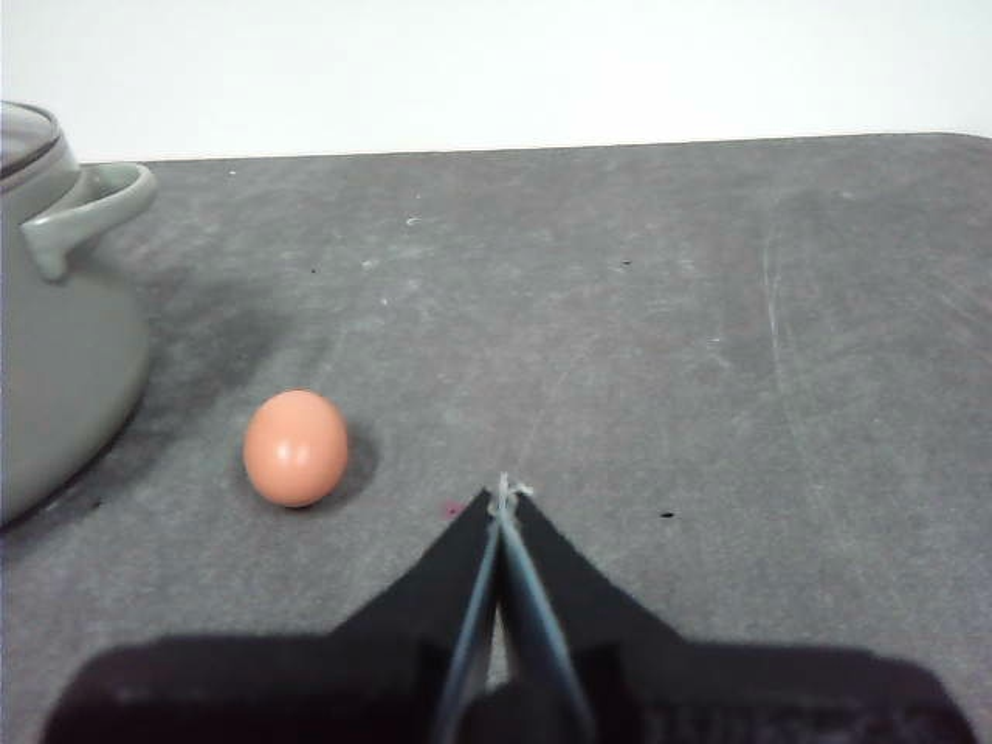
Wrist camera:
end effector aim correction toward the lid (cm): 21.9 left, 5.8 up
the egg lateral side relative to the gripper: left
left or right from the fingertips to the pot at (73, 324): left
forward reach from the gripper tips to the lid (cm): 22.6
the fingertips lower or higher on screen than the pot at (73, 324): lower
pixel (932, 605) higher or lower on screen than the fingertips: lower
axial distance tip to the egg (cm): 13.5
